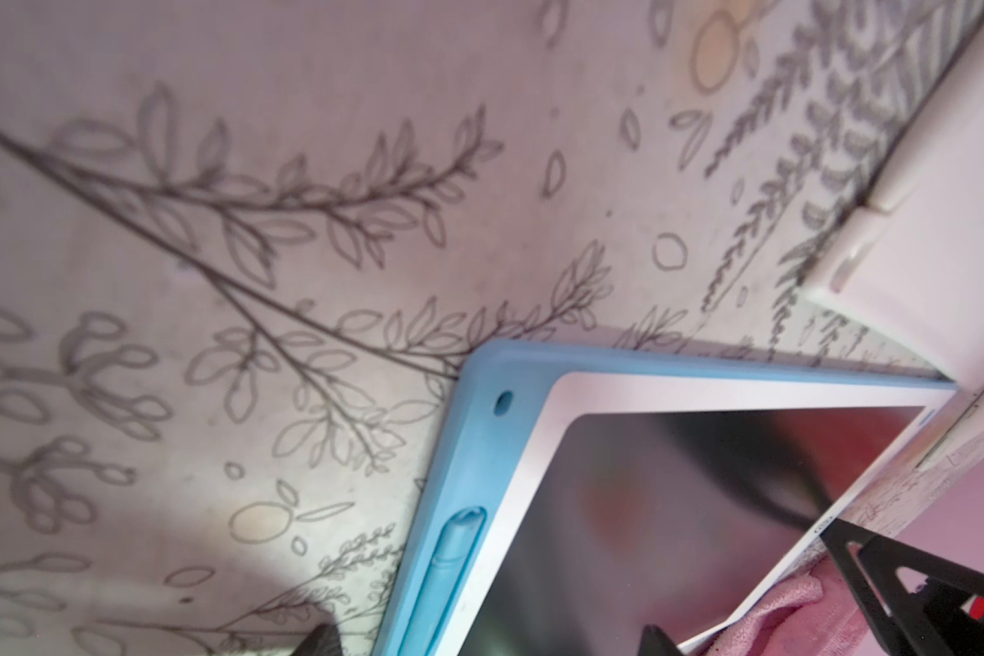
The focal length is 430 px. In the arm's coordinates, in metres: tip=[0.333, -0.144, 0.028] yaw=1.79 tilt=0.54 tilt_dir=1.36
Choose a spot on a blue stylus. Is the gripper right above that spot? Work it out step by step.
Blue stylus: pixel (448, 582)
Going straight down, the gripper lands at: (474, 588)
Error right in the image ≈ -0.006 m
Error up in the image ≈ 0.005 m
Image right, in the arm's axes = (cos(yaw), sin(yaw)) = (cos(1.79), sin(1.79)) = (-0.217, 0.976)
Image up, in the arm's axes = (-sin(yaw), cos(yaw)) = (-0.976, -0.217)
Move = error right * image right + error up * image up = -0.006 * (-0.217, 0.976) + 0.005 * (-0.976, -0.217) = (-0.004, -0.007) m
Target = tip + move = (0.333, -0.144) + (-0.004, -0.007) = (0.329, -0.151) m
Length of the move = sqrt((-0.004)^2 + (-0.007)^2) = 0.008 m
Lined up (within 0.02 m)? 0.008 < 0.02, so yes
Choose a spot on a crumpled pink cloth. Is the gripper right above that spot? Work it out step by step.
Crumpled pink cloth: pixel (785, 625)
Going straight down, the gripper lands at: (474, 588)
Error right in the image ≈ 0.257 m
Error up in the image ≈ -0.258 m
Image right, in the arm's axes = (cos(yaw), sin(yaw)) = (cos(1.79), sin(1.79)) = (-0.217, 0.976)
Image up, in the arm's axes = (-sin(yaw), cos(yaw)) = (-0.976, -0.217)
Move = error right * image right + error up * image up = 0.257 * (-0.217, 0.976) + (-0.258) * (-0.976, -0.217) = (0.196, 0.307) m
Target = tip + move = (0.333, -0.144) + (0.196, 0.307) = (0.529, 0.163) m
Length of the move = sqrt(0.196^2 + 0.307^2) = 0.364 m
Lined up (within 0.02 m)? 0.364 >= 0.02, so no
